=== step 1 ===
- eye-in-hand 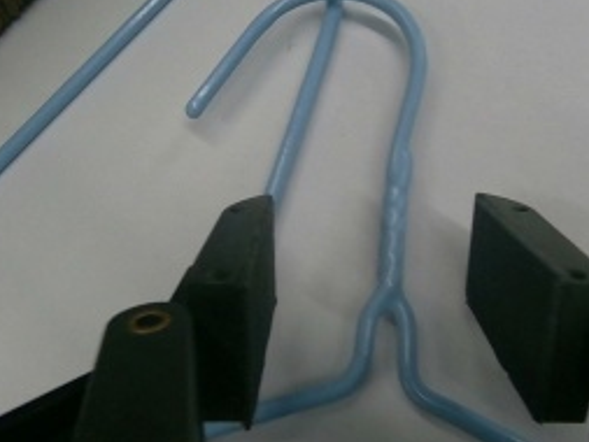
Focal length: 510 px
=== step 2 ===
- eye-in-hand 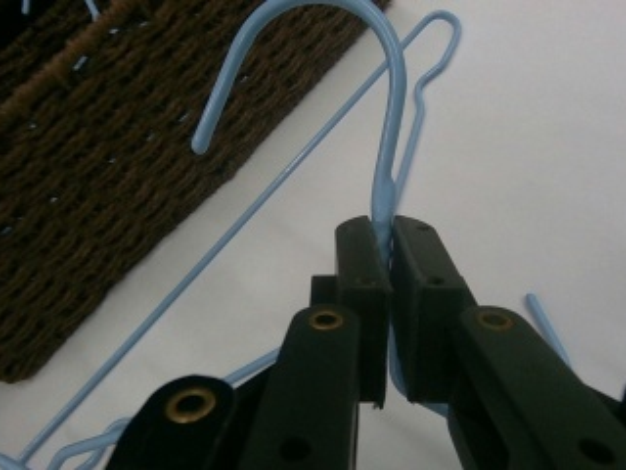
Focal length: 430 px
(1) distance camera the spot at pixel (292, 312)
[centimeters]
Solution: 23.2
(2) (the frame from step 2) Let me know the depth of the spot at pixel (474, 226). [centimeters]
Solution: 21.3
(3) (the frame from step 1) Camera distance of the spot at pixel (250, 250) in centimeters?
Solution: 7.9
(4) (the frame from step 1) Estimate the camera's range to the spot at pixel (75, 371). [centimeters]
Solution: 12.5
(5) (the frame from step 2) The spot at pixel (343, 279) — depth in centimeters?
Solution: 8.1
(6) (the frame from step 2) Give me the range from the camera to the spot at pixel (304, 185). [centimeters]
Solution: 27.0
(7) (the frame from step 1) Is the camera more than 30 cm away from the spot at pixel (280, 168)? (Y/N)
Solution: N
